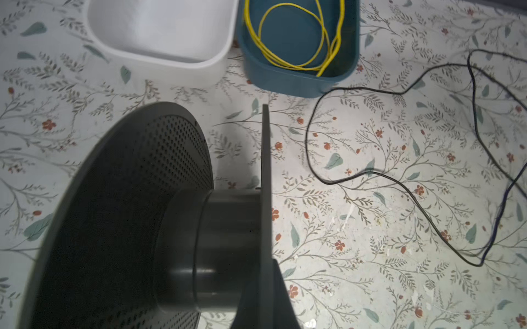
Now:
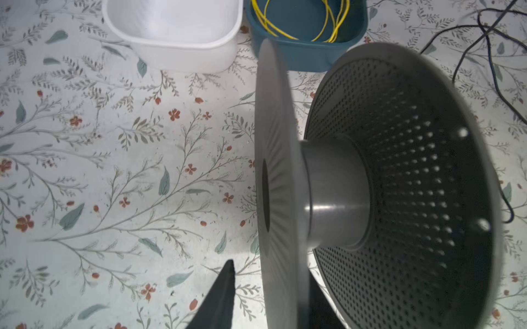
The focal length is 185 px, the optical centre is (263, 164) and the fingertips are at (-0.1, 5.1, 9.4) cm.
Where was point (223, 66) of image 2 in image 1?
[211, 82]
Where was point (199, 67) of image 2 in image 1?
[185, 82]
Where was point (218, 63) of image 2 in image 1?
[207, 80]
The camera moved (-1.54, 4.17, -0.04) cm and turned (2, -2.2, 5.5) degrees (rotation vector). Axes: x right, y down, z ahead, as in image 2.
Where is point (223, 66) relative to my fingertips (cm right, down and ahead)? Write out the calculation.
Match in image 1: (211, 82)
Lens distortion: small
Without the rotation = (211, 82) rotated by (-2, 2.2, -5.5) degrees = (212, 95)
Shift in y = 95 - 66 = 29 px
Pixels from centre = 95 - 164 = -69 px
Depth = (focal length · move down - pixels from centre · move ahead) / shift = (185 · 4.17 - (-69) · (-0.04)) / 29 = (771.45 - 2.76) / 29 = 768.69 / 29 = 26.5 cm
Right of the camera ≈ -5.8 cm
Down from the camera ≈ -13.2 cm
From the fingertips = (right, down, depth) - fingertips = (-5.8, -13.2, 26.5) - (-0.1, 5.1, 9.4) = (-5.7, -18.3, 17.1) cm
Between the fingers? no
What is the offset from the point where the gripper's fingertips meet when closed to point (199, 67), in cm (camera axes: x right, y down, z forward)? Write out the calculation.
Match in image 1: (185, 82)
Lens distortion: small
Without the rotation = (185, 82) rotated by (-2, 2.2, -5.5) degrees = (187, 98)
Shift in y = 98 - 67 = 31 px
Pixels from centre = 98 - 164 = -66 px
Depth = (focal length · move down - pixels from centre · move ahead) / shift = (185 · 4.17 - (-66) · (-0.04)) / 31 = (771.45 - 2.64) / 31 = 768.81 / 31 = 24.8 cm
Right of the camera ≈ -8.7 cm
Down from the camera ≈ -12.2 cm
From the fingertips = (right, down, depth) - fingertips = (-8.7, -12.2, 24.8) - (-0.1, 5.1, 9.4) = (-8.6, -17.3, 15.4) cm
Between the fingers? no
